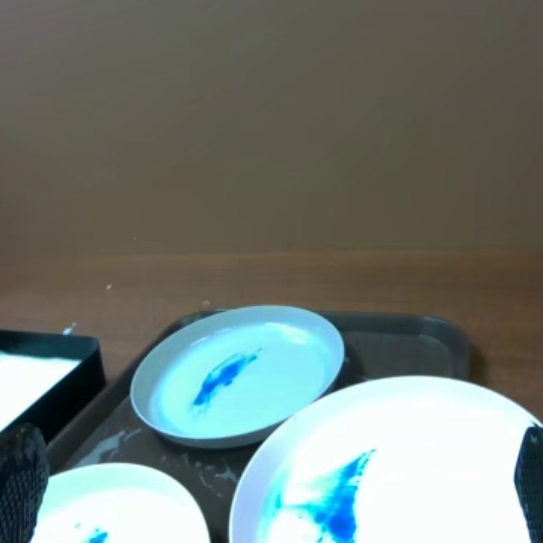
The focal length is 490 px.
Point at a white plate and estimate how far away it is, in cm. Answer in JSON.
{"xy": [248, 364], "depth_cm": 44.5}
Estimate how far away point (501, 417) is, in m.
0.308
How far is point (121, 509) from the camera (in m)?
0.315
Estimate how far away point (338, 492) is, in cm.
29.8
